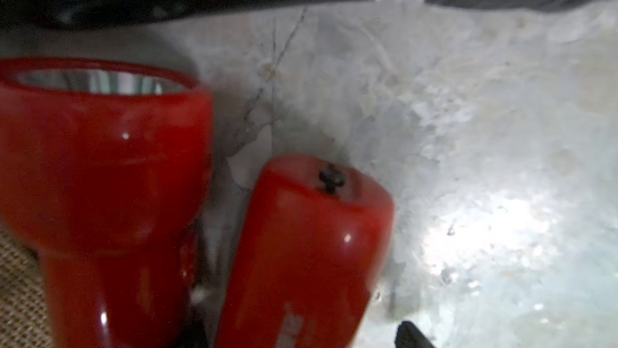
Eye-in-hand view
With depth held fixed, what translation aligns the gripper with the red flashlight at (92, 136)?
left 3.8 cm / up 6.9 cm
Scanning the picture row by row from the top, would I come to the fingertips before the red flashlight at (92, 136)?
no
